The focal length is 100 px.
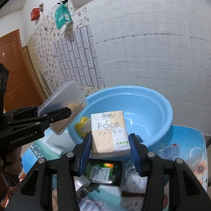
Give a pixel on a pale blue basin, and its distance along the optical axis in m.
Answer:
(152, 104), 0.265 m

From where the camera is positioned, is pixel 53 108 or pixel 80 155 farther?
pixel 53 108

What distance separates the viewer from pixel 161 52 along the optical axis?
18.90 inches

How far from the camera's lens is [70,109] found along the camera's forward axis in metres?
0.159

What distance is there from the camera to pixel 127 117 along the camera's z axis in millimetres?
330

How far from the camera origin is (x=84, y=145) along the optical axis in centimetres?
9.2

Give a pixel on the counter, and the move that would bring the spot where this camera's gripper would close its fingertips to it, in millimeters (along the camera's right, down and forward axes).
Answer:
(191, 142), offset (228, 59, 54)

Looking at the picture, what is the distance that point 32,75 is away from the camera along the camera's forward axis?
5.194ft

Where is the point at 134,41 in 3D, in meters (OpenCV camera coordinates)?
(0.180, -0.422, 0.529)

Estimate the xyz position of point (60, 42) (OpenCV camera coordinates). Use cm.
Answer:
(-49.6, -68.8, 84.1)

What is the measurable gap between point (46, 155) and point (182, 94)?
81.8 centimetres

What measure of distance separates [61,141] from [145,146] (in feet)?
0.840

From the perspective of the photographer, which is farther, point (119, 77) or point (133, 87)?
point (119, 77)

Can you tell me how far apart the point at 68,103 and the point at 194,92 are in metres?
0.735

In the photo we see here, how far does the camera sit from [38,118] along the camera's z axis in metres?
0.109

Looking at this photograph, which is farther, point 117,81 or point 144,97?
point 117,81

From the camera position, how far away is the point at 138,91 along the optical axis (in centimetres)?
30.8

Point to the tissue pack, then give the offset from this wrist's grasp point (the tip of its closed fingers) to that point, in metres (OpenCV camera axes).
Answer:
(109, 131), offset (-0.003, -0.009, -0.007)

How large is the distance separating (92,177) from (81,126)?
117 mm

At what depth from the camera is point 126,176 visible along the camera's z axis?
17.0cm
